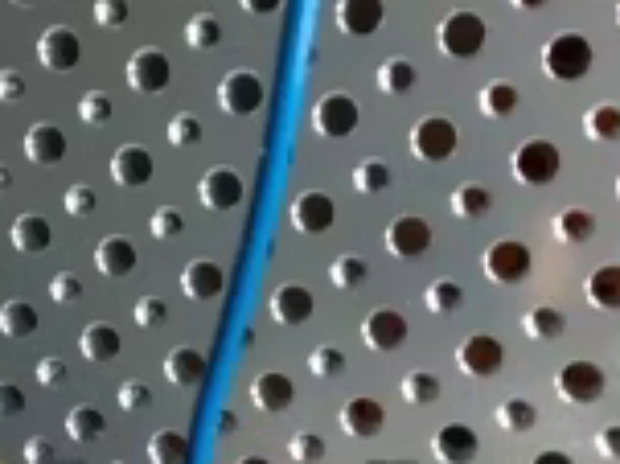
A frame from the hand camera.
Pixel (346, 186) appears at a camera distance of 25.4 centimeters.
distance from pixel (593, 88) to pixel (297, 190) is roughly 6.0 centimeters
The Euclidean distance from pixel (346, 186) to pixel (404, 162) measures 1.3 centimeters.
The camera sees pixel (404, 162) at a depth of 25.1 centimeters.
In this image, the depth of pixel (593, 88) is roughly 24.2 centimeters.
